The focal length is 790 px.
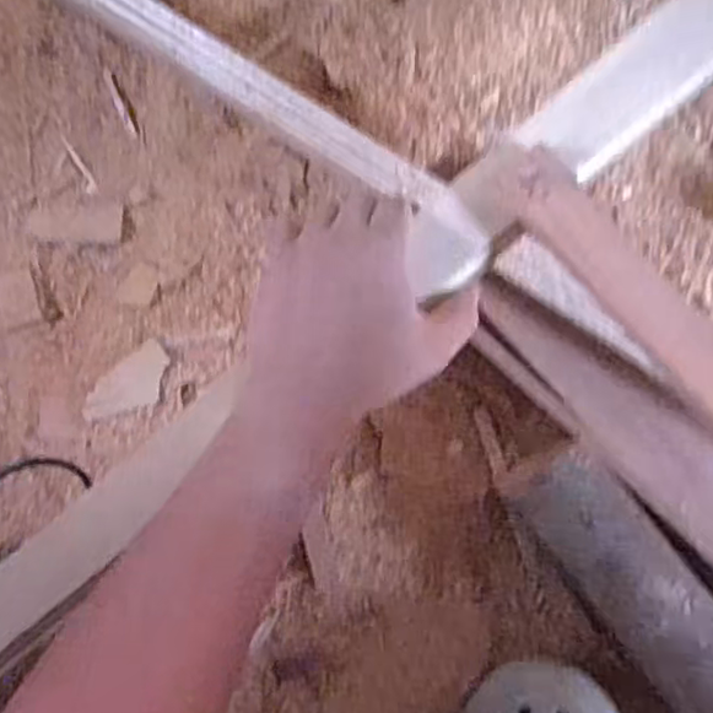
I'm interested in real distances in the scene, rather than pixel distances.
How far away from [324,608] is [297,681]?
63 mm

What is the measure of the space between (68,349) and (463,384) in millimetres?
317

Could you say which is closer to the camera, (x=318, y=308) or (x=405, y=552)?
(x=318, y=308)

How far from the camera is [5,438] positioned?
62.1cm

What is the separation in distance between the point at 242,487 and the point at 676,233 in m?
0.434

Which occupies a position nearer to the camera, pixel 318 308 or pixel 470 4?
pixel 318 308

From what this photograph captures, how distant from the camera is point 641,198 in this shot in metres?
0.650

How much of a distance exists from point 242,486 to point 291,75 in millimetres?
395

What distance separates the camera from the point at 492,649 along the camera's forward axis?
0.637m

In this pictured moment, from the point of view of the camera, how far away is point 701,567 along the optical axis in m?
0.587

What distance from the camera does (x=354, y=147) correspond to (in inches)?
23.14

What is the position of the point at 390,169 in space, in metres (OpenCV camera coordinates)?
(0.022, -0.136, 0.583)

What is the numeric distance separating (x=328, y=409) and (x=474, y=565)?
0.950ft

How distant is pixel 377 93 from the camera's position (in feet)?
2.054

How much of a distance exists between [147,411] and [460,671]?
316 millimetres

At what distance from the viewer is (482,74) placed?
25.31 inches

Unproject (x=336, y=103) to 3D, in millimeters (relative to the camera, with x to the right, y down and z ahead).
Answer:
(-19, -204, 636)

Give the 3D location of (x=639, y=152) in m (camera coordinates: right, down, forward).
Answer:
(0.212, -0.158, 0.648)

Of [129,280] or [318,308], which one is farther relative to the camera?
[129,280]

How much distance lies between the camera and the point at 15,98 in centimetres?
62.8

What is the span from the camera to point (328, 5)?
2.099ft
